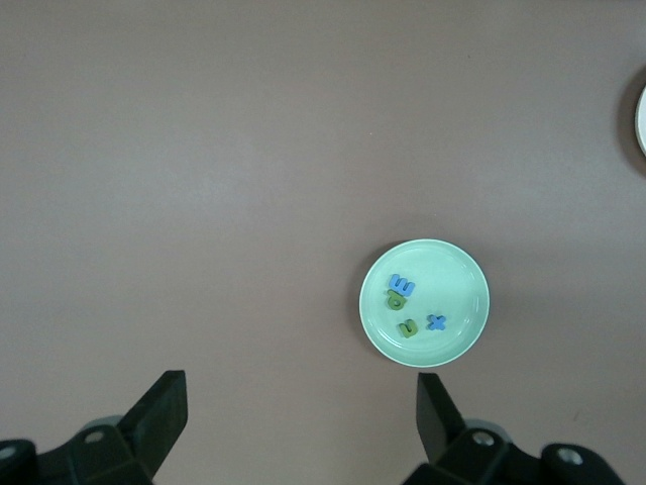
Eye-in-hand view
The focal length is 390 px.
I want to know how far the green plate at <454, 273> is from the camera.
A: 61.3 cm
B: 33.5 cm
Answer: A
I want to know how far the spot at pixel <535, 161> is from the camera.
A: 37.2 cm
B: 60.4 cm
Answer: B
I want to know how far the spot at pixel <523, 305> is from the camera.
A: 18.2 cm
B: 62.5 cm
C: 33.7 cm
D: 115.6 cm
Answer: B
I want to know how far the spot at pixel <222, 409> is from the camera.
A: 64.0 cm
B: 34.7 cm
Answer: A
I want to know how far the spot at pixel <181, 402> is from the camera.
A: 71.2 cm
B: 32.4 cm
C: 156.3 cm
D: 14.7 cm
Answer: D
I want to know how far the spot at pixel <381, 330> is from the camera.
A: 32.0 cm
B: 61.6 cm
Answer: B
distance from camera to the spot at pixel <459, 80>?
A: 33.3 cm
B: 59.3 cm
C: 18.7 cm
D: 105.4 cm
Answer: B
